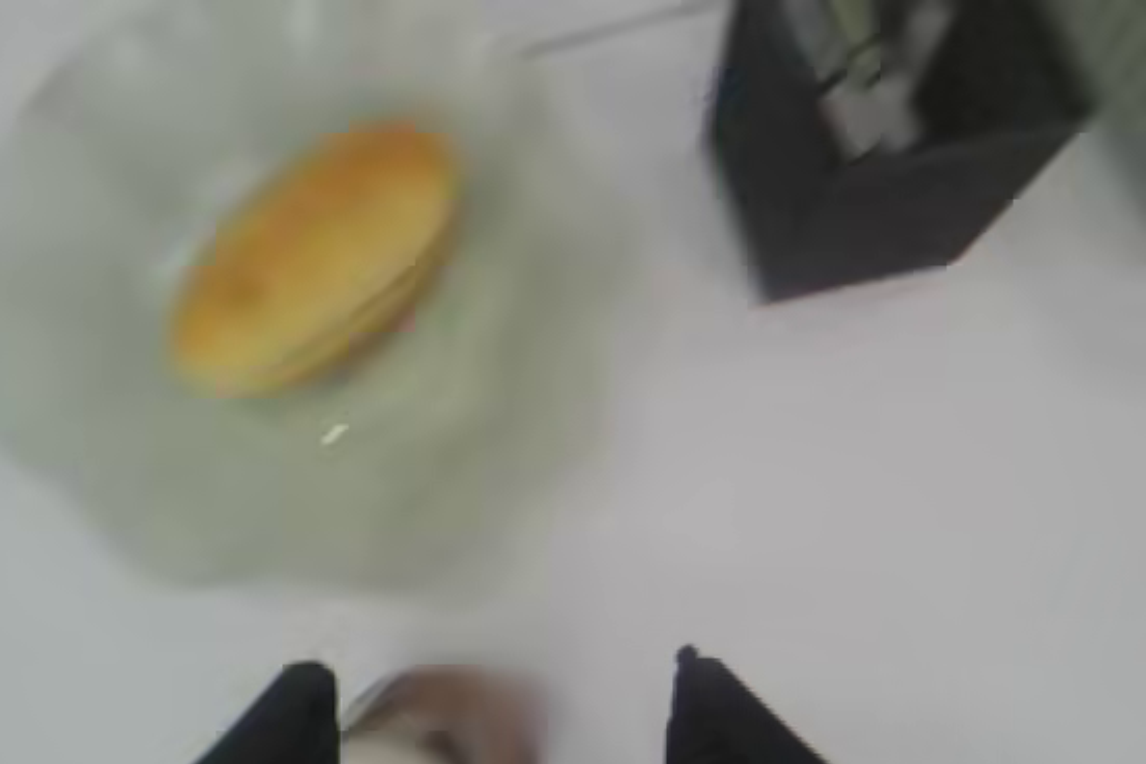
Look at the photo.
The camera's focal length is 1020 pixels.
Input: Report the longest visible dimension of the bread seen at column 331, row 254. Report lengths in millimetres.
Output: 104
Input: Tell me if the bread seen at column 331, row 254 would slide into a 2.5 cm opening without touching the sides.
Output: no
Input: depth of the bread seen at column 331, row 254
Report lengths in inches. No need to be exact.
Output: 12
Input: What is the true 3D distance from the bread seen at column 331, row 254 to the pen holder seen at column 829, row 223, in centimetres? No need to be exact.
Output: 15
